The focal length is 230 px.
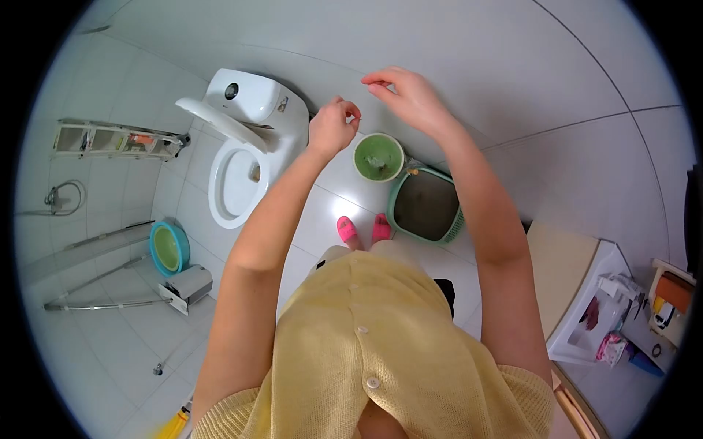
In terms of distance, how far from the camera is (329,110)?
13.10 inches

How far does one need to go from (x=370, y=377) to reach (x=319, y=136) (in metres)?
0.33

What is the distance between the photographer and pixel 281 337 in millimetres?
214

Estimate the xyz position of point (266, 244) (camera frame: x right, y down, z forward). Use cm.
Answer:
(-11.6, 2.8, 27.1)

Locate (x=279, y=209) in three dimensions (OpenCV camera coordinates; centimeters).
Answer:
(-10.3, -1.6, 28.3)

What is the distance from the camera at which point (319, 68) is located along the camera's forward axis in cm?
87.8

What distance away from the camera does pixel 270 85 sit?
62.0 cm

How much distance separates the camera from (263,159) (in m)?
0.94

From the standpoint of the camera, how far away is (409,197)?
1251 mm

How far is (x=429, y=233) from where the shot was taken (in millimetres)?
1217

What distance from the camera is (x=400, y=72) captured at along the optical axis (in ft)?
0.84

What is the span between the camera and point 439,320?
238mm

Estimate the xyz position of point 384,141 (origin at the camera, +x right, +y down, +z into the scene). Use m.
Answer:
(0.123, -0.373, 0.995)
